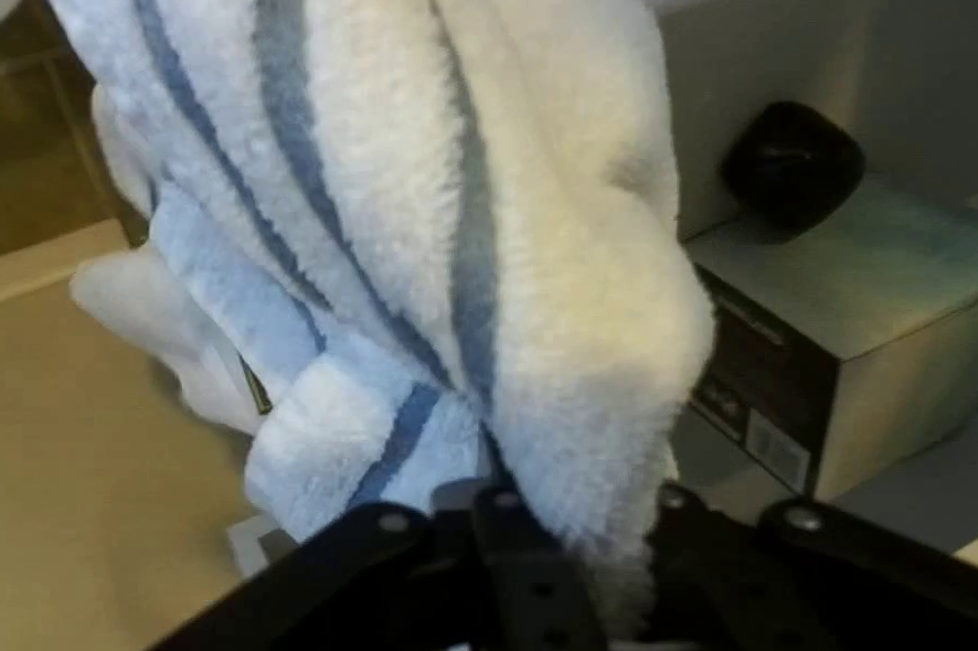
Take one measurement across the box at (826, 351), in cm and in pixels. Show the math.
Real span ≈ 15.8 cm
Edge pixels: (780, 478), (888, 185)
Apparent span = √((888 - 780)² + (478 - 185)²) = 312 px
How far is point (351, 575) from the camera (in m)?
0.110
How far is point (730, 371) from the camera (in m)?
0.423
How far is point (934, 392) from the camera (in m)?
0.401
